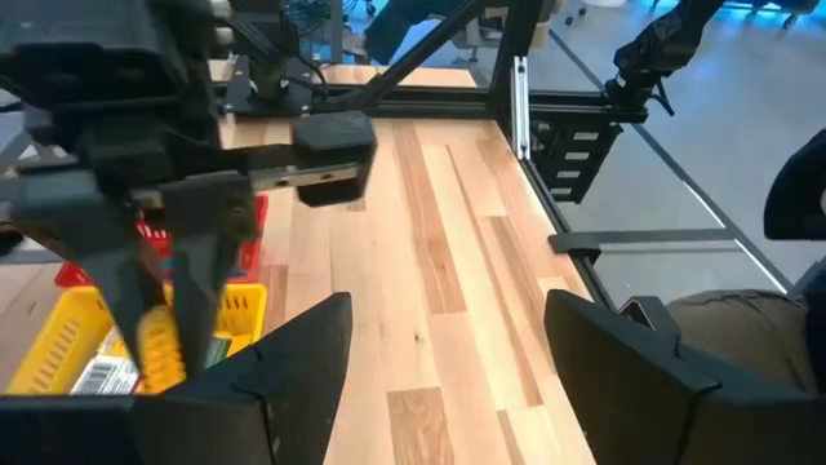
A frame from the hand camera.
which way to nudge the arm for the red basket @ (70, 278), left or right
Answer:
left
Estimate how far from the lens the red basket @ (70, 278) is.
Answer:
approx. 332 mm
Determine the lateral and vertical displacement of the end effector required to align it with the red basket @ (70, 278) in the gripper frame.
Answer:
left by 289 mm / down by 90 mm
